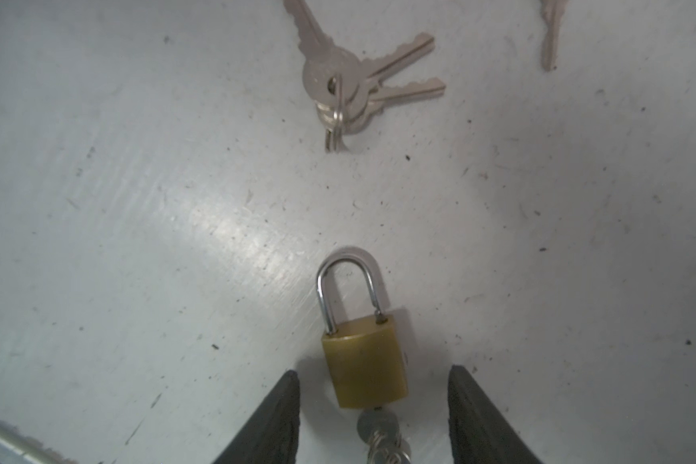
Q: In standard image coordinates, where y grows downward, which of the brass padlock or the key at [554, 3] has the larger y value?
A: The brass padlock.
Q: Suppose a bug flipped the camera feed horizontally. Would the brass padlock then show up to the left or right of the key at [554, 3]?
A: Right.
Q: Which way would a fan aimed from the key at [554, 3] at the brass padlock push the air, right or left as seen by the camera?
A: Left.
